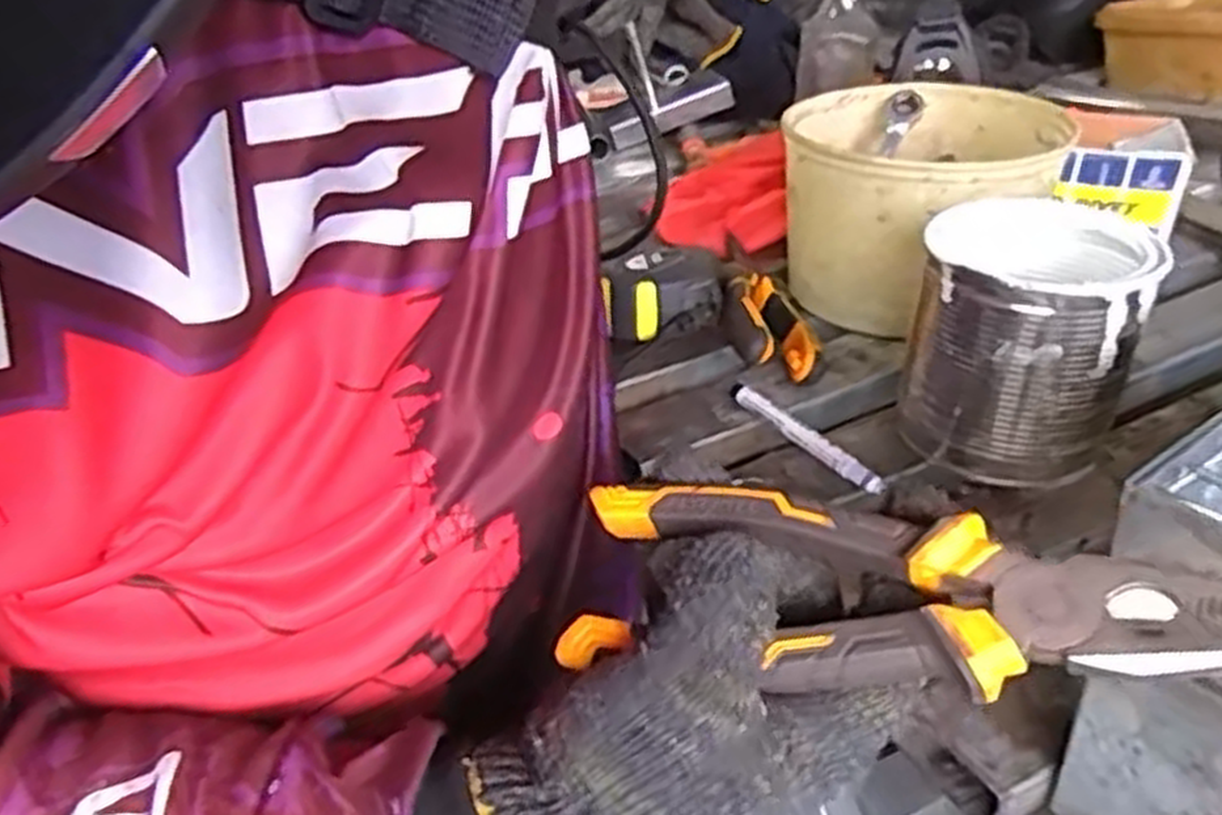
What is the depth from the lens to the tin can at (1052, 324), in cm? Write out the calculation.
Opposite edges: (1036, 197), (1036, 487)
Physical size parallel to the image plane ≈ 14.6 cm
Size in the image = 487 − 197 = 290 px
Focal length ≈ 950 px
Distance from the camera = focal length × physical size ÷ size in the image = 950 × 14.6 ÷ 290 = 47.8 cm
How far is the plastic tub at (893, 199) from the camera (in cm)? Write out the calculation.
Opposite edges: (782, 134), (1078, 134)
Physical size parallel to the image plane ≈ 19.3 cm
Size in the image = 1078 − 782 = 296 px
Distance from the camera = focal length × physical size ÷ size in the image = 950 × 19.3 ÷ 296 = 61.9 cm
